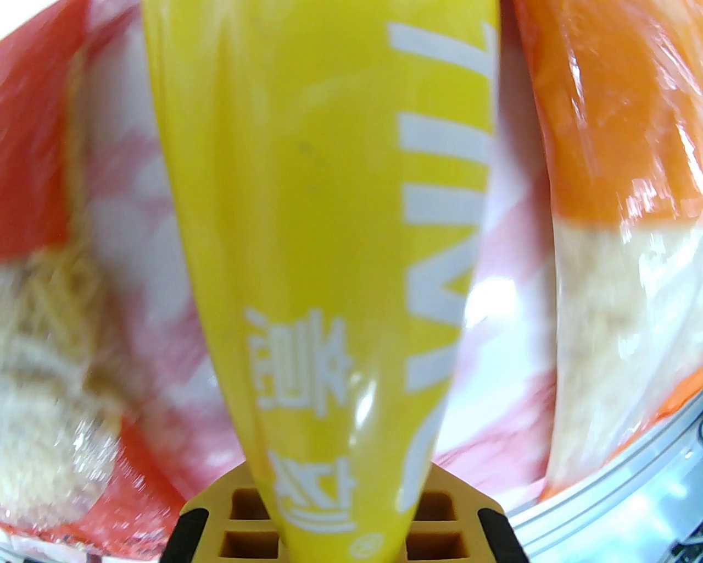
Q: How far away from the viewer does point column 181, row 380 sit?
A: 10.9 centimetres
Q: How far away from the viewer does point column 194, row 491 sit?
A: 12.0 centimetres
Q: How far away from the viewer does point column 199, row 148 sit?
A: 4.0 centimetres
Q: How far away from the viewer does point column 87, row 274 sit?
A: 8.4 centimetres
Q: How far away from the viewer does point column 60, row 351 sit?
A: 7.6 centimetres
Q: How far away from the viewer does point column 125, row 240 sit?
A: 9.7 centimetres
